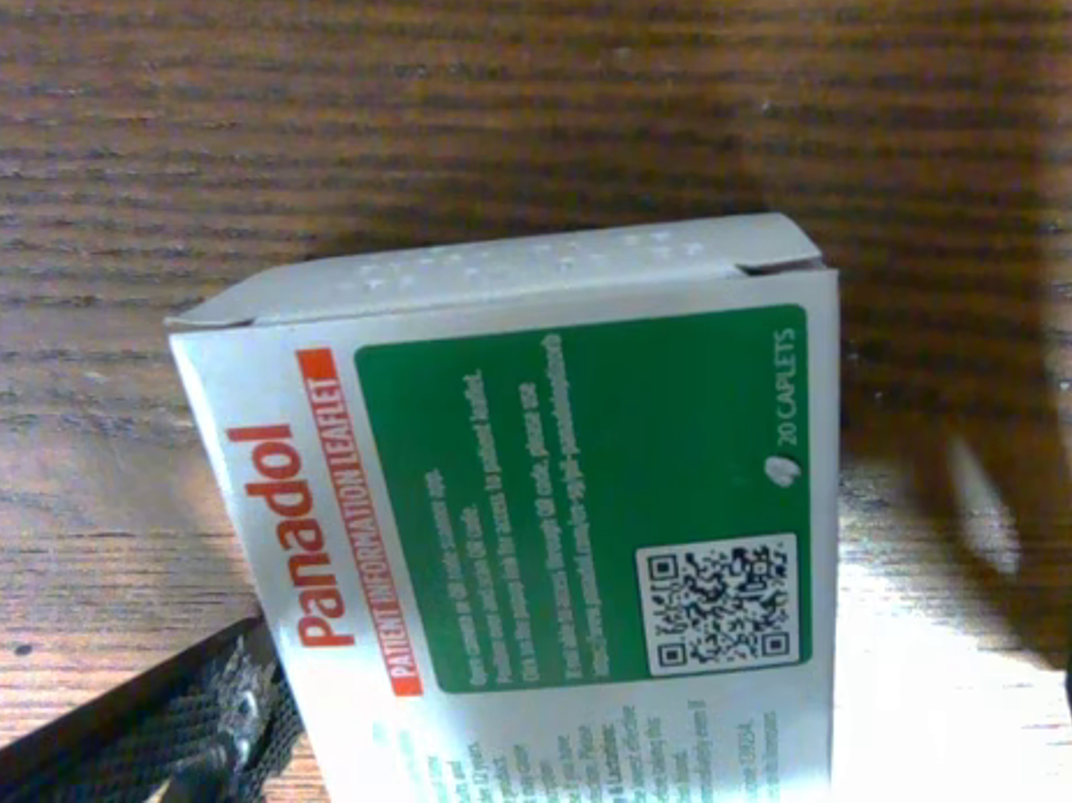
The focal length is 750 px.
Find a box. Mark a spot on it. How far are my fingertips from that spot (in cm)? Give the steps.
Where the fingertips would meet: at (642, 659), depth ≈ 9.5 cm
Box: at (519, 417), depth ≈ 5.9 cm
Forward = object depth - fingertip depth = 5.9 - 9.5 = -3.6 cm
Right of the fingertips ≈ -1.0 cm
Down from the fingertips ≈ -3.2 cm
Total distance = √(forward² + right² + down²) = √((-3.6)² + (-1.0)² + (-3.2)²) = 4.9 cm
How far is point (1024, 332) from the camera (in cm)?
8.2
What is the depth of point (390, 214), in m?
0.08
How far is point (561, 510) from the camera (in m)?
0.06
